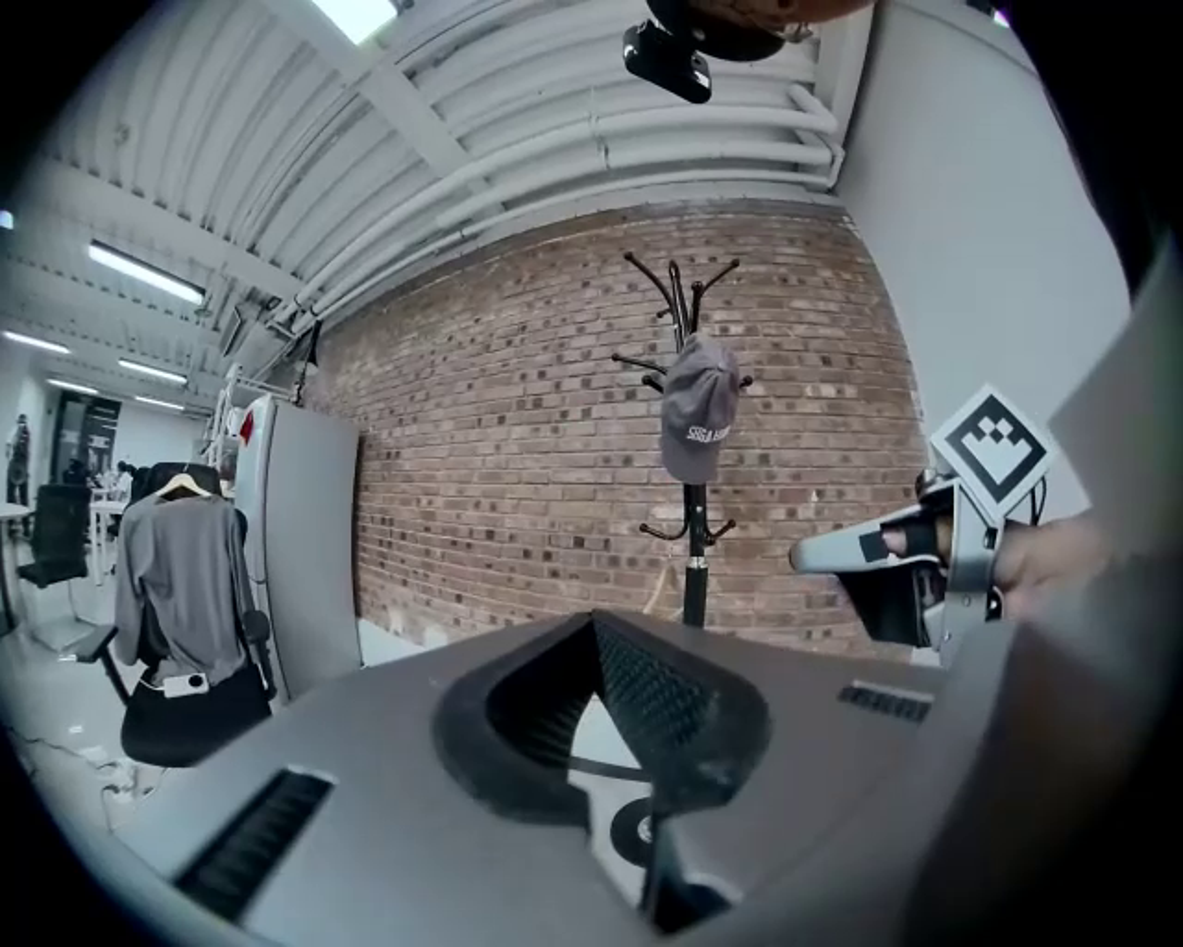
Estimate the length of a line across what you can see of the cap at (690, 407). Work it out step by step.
True size ≈ 13.2 cm
Edge pixels: (663, 404), (734, 413)
Apparent size = sqrt((734 - 663)^2 + (413 - 404)^2) = 72 px
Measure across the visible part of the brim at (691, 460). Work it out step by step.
True size ≈ 11.6 cm
Edge pixels: (662, 455), (716, 466)
Apparent size = sqrt((716 - 662)^2 + (466 - 455)^2) = 55 px
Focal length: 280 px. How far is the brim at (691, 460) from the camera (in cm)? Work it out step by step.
Distance from the camera = focal length * true size / apparent size = 280 * 11.6 / 55 = 59.1 cm
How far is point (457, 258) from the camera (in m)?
1.408
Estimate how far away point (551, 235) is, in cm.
122.2
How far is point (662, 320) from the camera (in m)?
1.012
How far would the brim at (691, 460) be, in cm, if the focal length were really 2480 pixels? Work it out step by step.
Distance from the camera = focal length * true size / apparent size = 2480 * 11.6 / 55 = 523.1 cm
